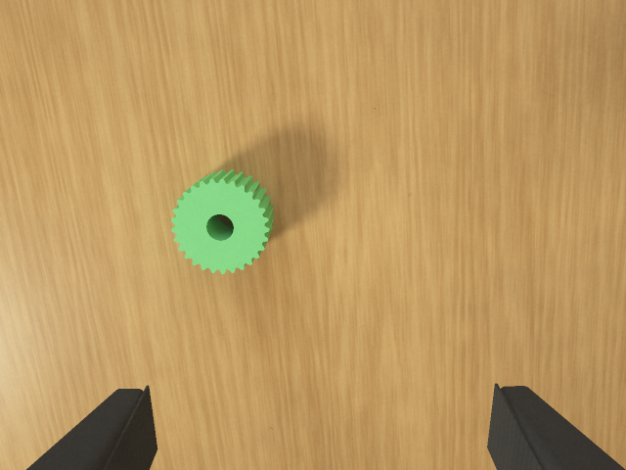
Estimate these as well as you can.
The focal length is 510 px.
> The surface at (509, 350) or the gear at (213, 233), which one's closer?
gear at (213, 233)
> Estimate depth: the surface at (379, 233). In inches, please. Just the number.
8
> Could you tell me how far apart the surface at (509, 350) and the surface at (379, 233) really are? In inches, please. Just the number.
3
> How far back from the lens is the surface at (285, 324)? In inches, please. Just the number.
8
> how far away is the surface at (347, 120) from the camera in this shot
In inches, please. Just the number.
7
> what is distance of the surface at (484, 23) to the camera
In inches, please. Just the number.
7
> How far is the surface at (424, 165) from me, looking through this camera? In inches, please. Just the number.
8
> From this vantage point, how far off is the surface at (232, 187)? In inches, please. Just the number.
7
